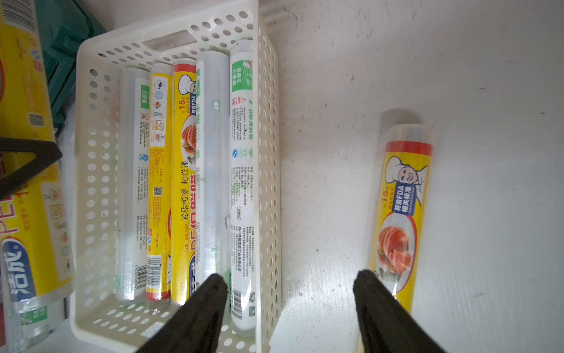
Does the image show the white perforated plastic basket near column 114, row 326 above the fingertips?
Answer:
no
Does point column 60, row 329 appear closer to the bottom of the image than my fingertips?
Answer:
yes
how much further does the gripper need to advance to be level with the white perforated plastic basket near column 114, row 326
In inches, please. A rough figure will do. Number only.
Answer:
3
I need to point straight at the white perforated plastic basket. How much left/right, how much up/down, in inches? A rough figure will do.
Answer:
8 left; 7 down
